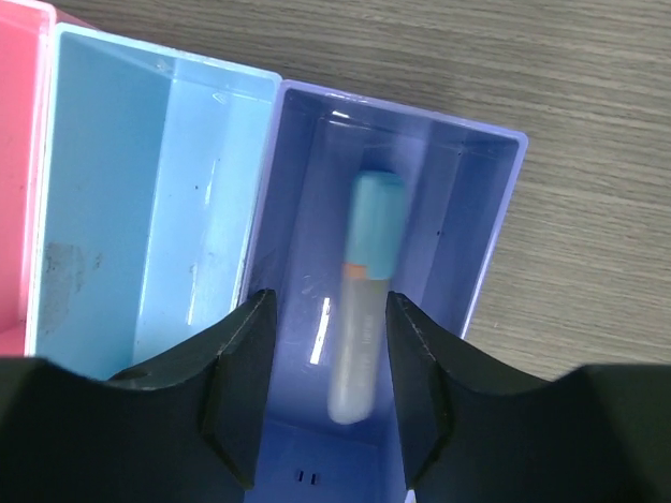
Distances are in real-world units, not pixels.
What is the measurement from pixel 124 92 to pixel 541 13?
0.174m

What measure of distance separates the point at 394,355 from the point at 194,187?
132 millimetres

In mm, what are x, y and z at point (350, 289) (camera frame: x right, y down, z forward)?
(6, 16, 176)

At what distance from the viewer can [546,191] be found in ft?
0.617

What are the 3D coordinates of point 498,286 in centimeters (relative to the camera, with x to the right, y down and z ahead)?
(7.8, 1.7, 20.0)

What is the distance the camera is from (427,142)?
0.186 m

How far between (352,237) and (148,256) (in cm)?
11.2

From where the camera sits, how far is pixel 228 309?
219 mm

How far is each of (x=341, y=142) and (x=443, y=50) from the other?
59mm

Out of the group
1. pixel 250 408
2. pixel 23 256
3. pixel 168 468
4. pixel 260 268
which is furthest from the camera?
pixel 23 256

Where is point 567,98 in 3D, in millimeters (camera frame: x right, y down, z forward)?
(100, -66, 179)

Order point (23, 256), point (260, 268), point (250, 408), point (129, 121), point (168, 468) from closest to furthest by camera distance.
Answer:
point (168, 468), point (250, 408), point (260, 268), point (129, 121), point (23, 256)

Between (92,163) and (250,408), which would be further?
(92,163)

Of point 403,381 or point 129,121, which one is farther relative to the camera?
point 129,121

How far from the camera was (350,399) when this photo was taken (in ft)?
0.612

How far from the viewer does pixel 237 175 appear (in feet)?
0.664

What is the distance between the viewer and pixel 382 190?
16.6 centimetres

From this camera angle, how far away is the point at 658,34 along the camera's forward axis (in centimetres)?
17.0

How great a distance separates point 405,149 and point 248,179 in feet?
0.247

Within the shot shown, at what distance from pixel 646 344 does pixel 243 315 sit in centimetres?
19.1

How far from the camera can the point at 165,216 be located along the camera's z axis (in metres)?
0.212

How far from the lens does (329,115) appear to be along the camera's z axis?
0.607 feet

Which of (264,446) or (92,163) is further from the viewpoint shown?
(264,446)
